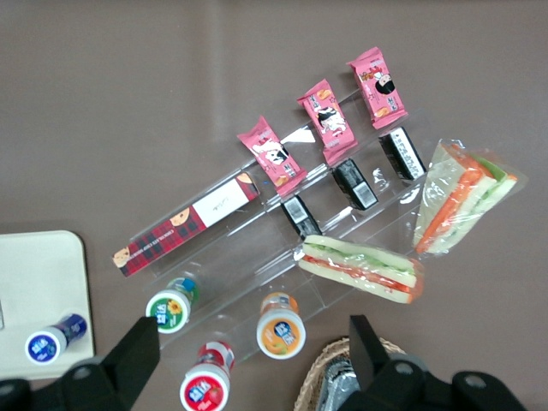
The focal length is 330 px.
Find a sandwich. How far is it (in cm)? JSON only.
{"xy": [383, 273], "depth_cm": 37.4}
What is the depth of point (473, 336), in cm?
61.4
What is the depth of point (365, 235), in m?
0.600
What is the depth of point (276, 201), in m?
0.579
